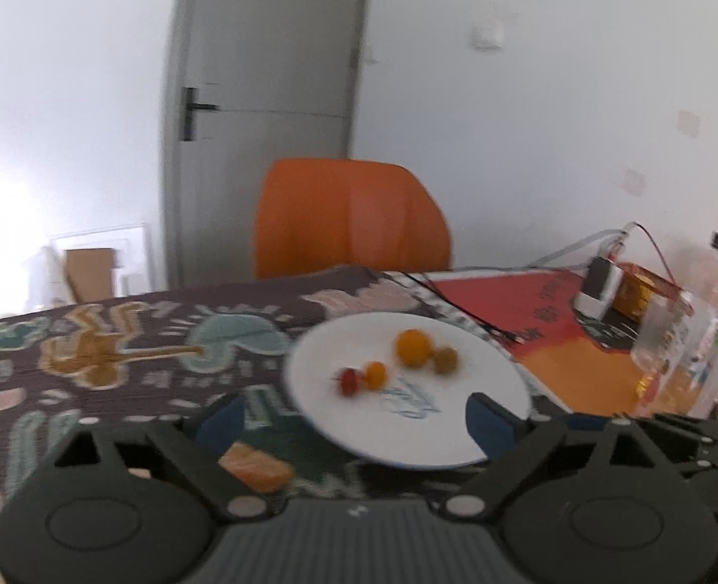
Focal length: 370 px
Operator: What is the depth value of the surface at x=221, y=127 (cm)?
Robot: About 142.5 centimetres from the camera.
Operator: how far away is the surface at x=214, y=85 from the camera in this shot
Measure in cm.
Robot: Around 133.0 centimetres.
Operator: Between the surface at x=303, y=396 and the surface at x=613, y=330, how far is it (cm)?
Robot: Just about 55.3 centimetres.
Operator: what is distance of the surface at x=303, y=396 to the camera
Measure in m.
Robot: About 0.268 metres.
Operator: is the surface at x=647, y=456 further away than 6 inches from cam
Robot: No.
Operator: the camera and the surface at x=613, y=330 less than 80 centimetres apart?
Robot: Yes.
